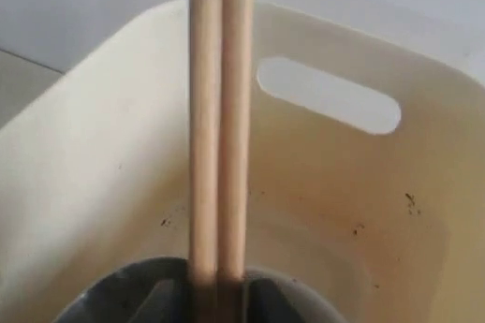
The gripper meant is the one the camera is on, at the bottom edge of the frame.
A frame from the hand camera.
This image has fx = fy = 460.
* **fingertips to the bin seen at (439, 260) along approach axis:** 0.086 m
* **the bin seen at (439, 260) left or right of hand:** right
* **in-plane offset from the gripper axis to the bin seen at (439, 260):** right: 0.103 m; down: 0.034 m
